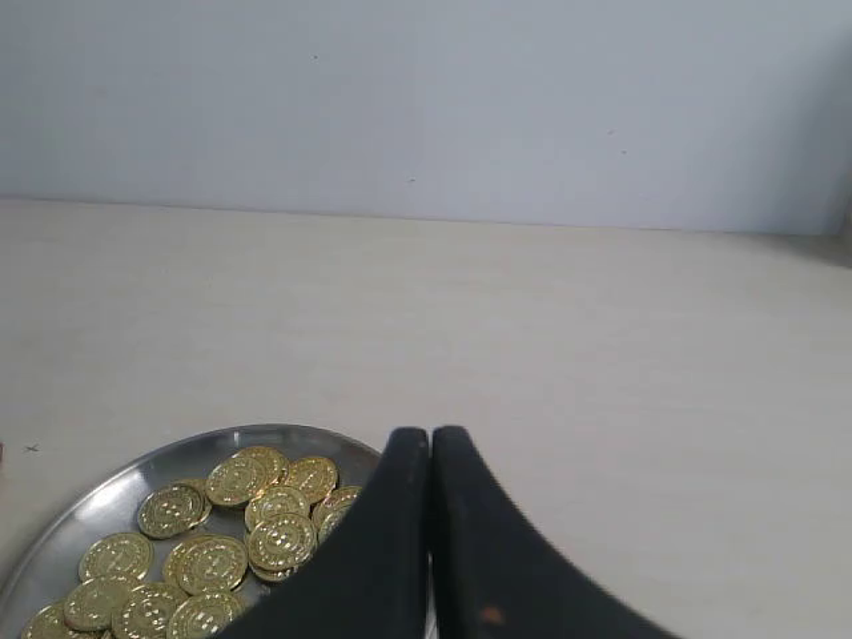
gripper approach distance the coins at x=253, y=519 (millimetres): 187
the coins at x=253, y=519 offset from gripper (L/R) (millimetres; positive means right): -88
EE-frame vertical error the coins at x=253, y=519 (millimetres; positive means down): +164
